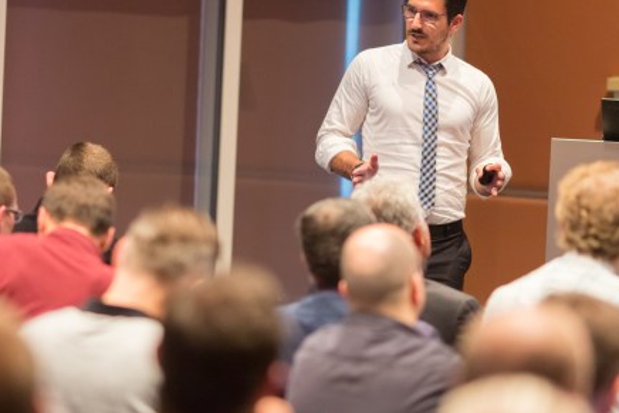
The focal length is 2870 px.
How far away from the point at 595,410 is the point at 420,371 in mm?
737

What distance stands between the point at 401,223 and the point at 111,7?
17.6 feet

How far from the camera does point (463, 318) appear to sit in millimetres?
7163

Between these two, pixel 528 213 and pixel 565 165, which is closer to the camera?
pixel 565 165

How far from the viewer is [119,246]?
621cm

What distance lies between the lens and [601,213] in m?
6.80

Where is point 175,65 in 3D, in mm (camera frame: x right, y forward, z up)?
(-614, 13129, 643)

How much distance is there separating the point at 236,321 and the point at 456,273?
21.4 feet

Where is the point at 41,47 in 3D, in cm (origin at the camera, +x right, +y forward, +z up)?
(-119, 1272, 71)

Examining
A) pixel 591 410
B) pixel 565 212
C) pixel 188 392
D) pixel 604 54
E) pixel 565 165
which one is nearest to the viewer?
pixel 188 392

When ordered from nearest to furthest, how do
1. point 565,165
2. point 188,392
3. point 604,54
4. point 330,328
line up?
point 188,392 < point 330,328 < point 565,165 < point 604,54

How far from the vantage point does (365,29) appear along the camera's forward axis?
13.5 metres

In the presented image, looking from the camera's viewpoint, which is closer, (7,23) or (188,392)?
(188,392)

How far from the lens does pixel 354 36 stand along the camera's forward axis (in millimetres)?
13448

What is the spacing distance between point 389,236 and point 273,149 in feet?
24.3

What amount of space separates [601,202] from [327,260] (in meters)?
0.67

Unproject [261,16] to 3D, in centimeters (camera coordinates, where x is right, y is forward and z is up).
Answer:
(-22, 1322, 88)

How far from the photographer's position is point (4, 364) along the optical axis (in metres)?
3.38

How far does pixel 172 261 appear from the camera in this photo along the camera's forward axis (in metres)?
5.91

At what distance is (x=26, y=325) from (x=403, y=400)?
84 centimetres

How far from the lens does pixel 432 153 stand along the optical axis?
1065 cm

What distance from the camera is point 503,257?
504 inches

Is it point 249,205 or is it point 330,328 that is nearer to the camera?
point 330,328
